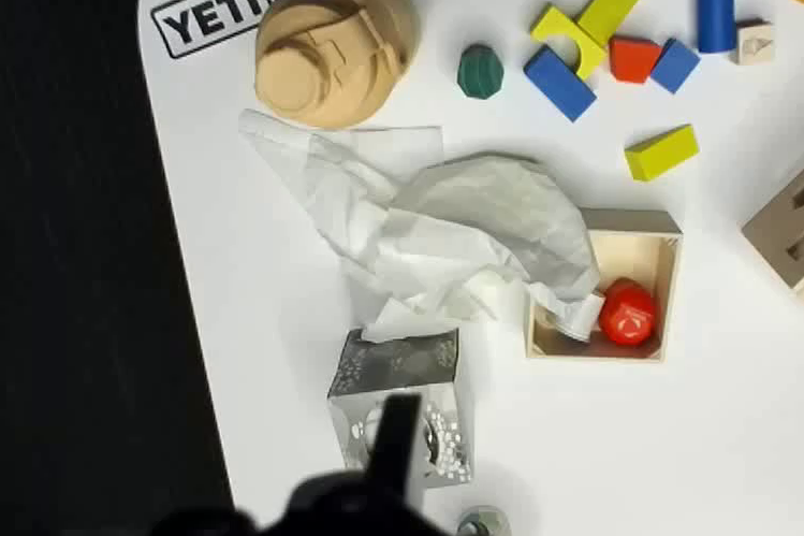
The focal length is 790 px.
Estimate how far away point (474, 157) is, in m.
0.72
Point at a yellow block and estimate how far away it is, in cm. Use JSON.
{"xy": [662, 153], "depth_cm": 70.6}
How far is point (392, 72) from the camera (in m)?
0.49
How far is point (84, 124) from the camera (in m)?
1.44
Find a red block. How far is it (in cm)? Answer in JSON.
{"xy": [633, 58], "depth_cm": 65.1}
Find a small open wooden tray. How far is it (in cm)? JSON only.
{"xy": [666, 268], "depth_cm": 72.4}
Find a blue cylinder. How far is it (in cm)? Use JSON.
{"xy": [714, 12], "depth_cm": 64.0}
